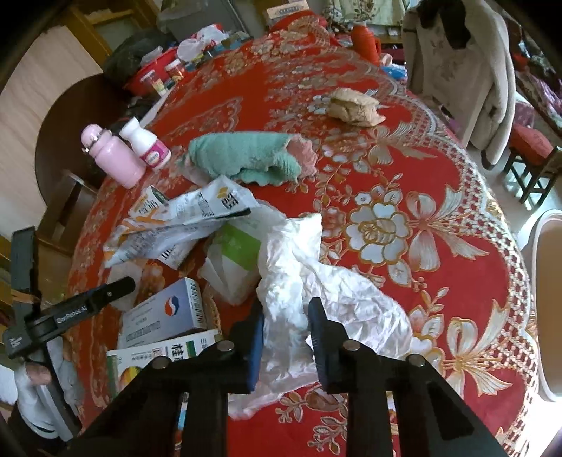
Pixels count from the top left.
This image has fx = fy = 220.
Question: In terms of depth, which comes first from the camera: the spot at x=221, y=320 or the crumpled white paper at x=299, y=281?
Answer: the crumpled white paper at x=299, y=281

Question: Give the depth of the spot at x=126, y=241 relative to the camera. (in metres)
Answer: ~0.120 m

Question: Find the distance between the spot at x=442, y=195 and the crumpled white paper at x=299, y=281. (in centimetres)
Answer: ~14.0 cm

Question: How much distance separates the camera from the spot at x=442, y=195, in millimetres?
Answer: ~140 mm

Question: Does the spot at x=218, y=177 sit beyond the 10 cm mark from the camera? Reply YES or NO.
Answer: YES

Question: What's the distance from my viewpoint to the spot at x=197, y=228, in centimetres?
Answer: ~16.7 cm

